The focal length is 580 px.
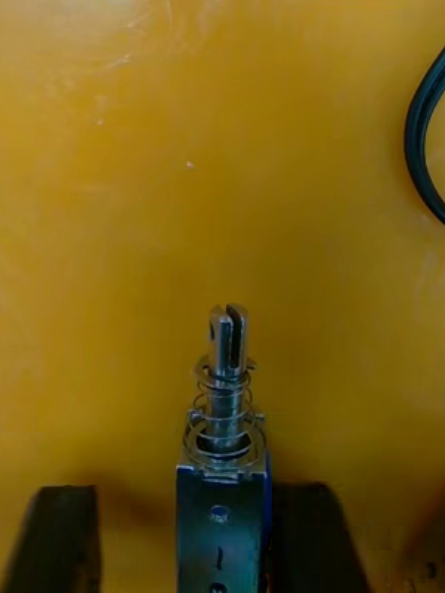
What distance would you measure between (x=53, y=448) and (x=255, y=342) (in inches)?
1.58

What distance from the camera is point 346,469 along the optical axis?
0.11 metres

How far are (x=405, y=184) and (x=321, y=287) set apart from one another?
20 millimetres

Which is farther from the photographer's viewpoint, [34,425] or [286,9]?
[34,425]

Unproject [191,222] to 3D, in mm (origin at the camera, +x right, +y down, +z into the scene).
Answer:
(-5, -11, 88)

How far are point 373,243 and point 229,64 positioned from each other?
0.04 m

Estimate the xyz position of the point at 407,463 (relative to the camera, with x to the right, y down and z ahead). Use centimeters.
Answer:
(3.2, 2.9, 10.7)

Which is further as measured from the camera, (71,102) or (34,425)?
(34,425)

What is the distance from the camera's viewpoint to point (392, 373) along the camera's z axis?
10.0 centimetres

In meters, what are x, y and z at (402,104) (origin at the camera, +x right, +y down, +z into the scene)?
(0.026, -0.028, 0.082)

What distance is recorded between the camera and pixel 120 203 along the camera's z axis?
0.09m

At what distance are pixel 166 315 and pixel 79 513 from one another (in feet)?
0.11

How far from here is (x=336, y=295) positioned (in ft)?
0.31

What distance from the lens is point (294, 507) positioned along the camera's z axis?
0.316ft

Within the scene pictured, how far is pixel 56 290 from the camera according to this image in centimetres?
9.1

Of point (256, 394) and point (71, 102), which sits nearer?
point (71, 102)

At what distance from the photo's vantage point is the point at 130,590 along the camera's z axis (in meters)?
0.12

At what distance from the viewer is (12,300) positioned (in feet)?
0.30

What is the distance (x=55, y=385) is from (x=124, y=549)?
3.6 centimetres

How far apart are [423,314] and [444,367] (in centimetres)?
1.1

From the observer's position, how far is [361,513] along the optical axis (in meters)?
0.11
